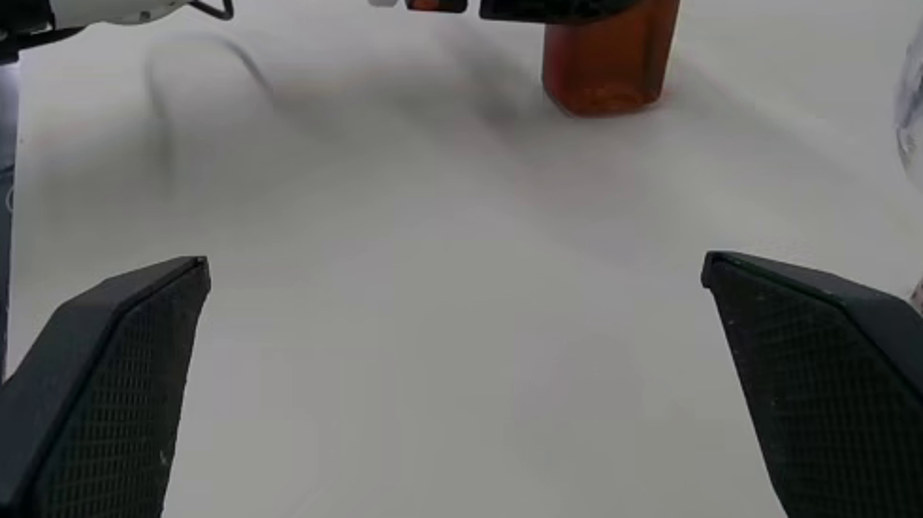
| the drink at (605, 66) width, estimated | 6.5 centimetres |
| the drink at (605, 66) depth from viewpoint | 36.6 centimetres |
